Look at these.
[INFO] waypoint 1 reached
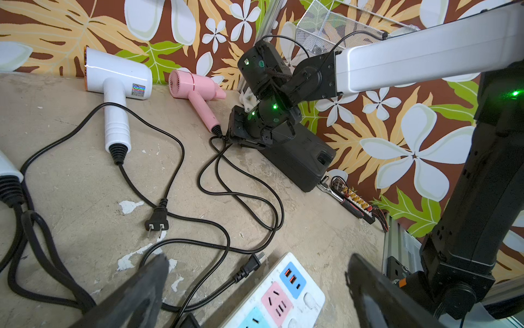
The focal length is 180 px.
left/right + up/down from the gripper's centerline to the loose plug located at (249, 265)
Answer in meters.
left by 0.015, down by 0.146

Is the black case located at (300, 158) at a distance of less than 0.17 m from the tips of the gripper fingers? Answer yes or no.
No.

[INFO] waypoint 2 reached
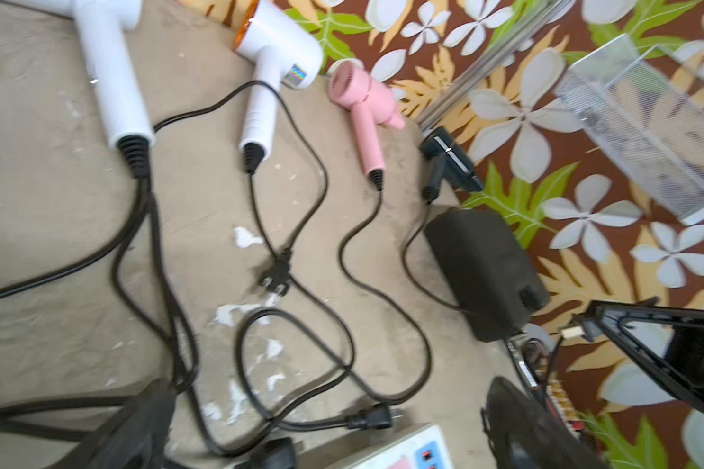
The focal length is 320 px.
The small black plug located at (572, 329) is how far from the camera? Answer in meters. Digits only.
0.260

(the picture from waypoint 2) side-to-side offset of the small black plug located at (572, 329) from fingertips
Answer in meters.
right by 0.195

